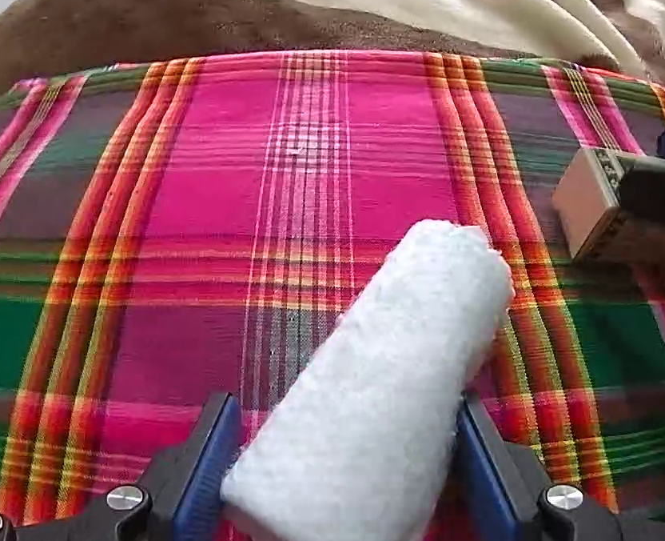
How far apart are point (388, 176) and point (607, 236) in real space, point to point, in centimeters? around 8.1 centimeters
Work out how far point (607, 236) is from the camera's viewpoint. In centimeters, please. around 14.5 centimeters
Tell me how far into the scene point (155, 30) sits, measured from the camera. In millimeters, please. around 339 millimeters
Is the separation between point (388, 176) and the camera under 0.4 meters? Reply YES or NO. YES
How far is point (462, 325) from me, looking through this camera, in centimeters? around 11.4 centimeters
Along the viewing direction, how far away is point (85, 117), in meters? around 0.201 meters
